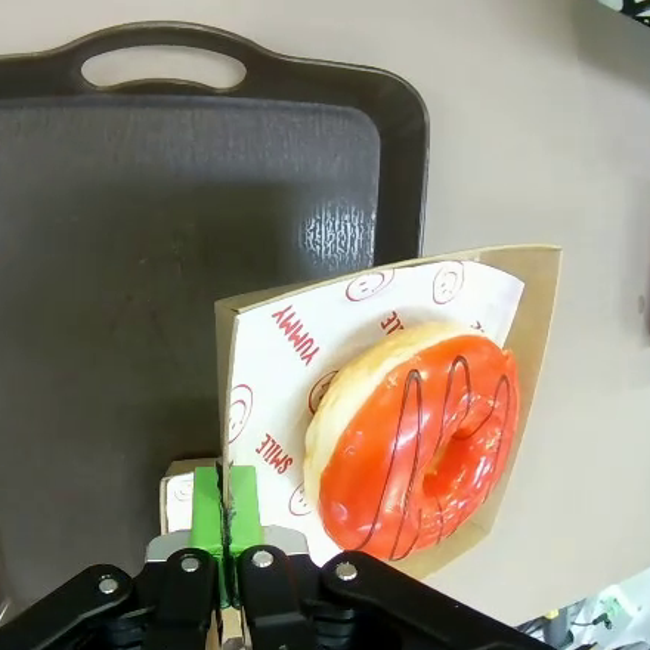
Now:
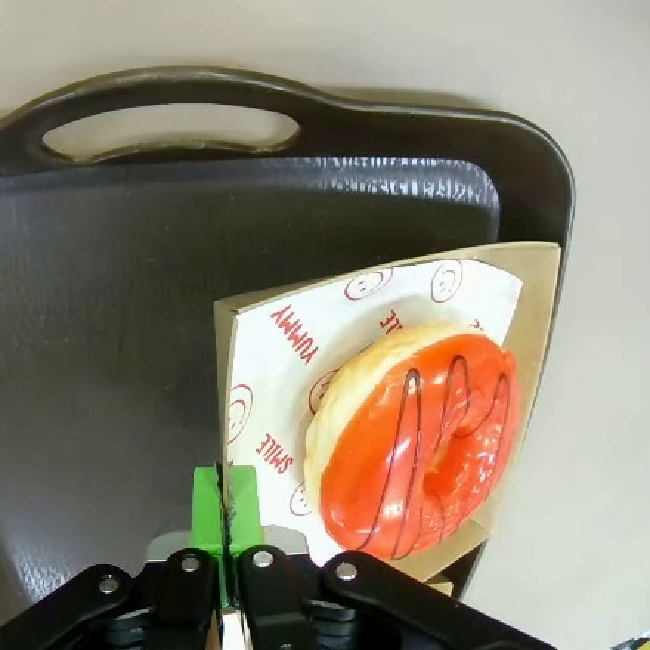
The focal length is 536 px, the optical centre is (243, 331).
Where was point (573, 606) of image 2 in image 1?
[504, 539]
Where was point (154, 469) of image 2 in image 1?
[126, 341]
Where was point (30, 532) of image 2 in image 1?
[8, 419]
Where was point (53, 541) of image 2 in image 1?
[28, 428]
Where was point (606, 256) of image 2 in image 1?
[468, 180]
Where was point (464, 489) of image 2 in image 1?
moved
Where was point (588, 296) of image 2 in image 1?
[458, 210]
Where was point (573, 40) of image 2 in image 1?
[429, 31]
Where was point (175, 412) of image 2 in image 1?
[147, 286]
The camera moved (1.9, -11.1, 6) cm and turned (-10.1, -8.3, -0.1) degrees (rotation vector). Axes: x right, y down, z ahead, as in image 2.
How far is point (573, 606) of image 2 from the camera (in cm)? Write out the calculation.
In image 1: (504, 539)
Lens distortion: too large to triangulate
Depth by eye ≈ 33.6 cm
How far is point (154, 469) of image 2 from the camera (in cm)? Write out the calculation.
In image 1: (126, 341)
Lens distortion: small
Corrected for the turn = (126, 341) rotated by (10.1, 8.3, 0.1) degrees = (205, 246)
Shift in y = 246 − 469 = -223 px
Pixels from centre = 246 − 331 = -85 px
Depth = (focal length × move down − pixels from centre × move ahead) / shift = (536 × (-11.1) − (-85) × 6) / (-223) = (-5949.6 − (-510)) / (-223) = -5439.6 / (-223) = 24.4 cm
